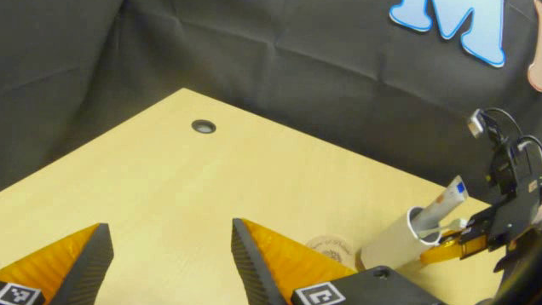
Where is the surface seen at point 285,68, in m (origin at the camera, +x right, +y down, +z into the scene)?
(0.057, -0.304, 0.850)

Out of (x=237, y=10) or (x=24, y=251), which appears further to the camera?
(x=237, y=10)

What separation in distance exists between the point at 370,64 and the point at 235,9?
48.9 cm

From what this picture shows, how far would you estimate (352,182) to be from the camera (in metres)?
0.65

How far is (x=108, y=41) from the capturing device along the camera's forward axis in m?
0.83

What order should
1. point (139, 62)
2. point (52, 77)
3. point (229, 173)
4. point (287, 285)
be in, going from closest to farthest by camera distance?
point (287, 285), point (229, 173), point (52, 77), point (139, 62)

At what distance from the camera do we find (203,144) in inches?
23.19

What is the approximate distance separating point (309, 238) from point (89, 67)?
98.1cm

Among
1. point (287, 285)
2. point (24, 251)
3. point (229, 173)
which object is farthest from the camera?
point (229, 173)

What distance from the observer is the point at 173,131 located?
0.59 meters

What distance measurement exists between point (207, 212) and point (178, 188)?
0.07 m

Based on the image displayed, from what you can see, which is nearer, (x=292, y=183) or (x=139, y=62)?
(x=292, y=183)

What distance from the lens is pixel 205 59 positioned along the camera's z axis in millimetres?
891

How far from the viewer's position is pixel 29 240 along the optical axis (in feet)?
0.79

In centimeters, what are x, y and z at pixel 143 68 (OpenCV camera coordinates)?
(-50.9, -38.7, 95.7)

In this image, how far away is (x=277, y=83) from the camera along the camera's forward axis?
880 millimetres

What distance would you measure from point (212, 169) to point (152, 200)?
150 mm

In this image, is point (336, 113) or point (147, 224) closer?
point (147, 224)

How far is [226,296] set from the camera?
1.026 feet

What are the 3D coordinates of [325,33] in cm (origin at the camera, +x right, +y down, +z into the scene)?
(19.8, -40.0, 76.6)

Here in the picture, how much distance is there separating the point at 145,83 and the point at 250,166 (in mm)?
721

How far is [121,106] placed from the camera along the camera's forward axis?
3.531ft

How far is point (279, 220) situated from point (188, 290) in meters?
0.21
